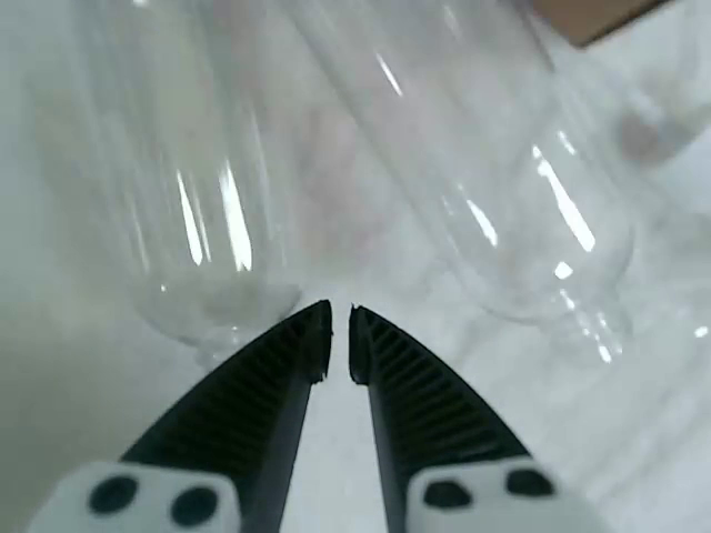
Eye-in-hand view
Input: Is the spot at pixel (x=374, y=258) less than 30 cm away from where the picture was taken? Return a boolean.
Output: true
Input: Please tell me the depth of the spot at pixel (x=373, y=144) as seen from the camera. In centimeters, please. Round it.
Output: 14
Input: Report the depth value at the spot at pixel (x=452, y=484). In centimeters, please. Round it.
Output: 8
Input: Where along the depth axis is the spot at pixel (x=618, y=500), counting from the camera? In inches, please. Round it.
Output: 6
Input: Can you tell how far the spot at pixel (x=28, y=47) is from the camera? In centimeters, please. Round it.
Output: 13
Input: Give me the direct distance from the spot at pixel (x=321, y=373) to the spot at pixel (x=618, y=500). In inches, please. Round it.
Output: 4
